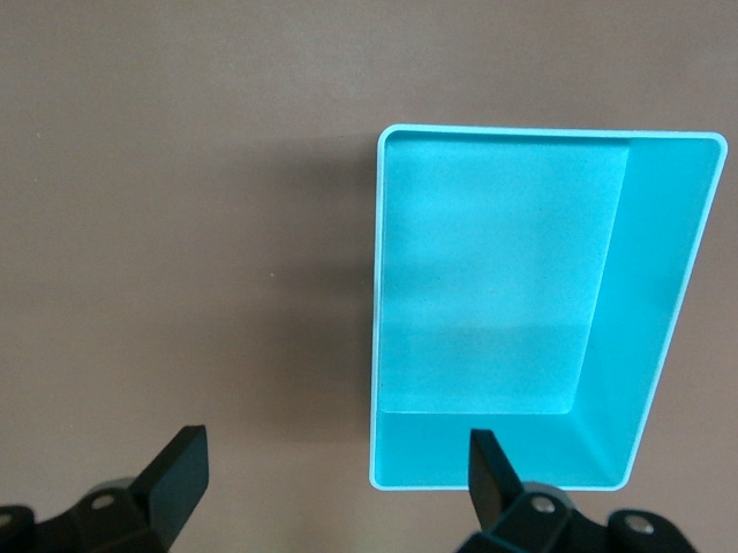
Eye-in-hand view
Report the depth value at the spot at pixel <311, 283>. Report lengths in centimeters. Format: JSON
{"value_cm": 44.3}
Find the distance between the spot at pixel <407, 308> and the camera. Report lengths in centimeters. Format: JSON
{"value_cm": 45.3}
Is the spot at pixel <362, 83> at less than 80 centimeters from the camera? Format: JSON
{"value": true}
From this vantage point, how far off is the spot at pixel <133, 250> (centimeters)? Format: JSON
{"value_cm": 42.8}
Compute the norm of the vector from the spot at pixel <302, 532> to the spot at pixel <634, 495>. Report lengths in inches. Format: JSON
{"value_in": 16.6}
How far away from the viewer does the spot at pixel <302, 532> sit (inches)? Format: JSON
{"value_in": 22.3}
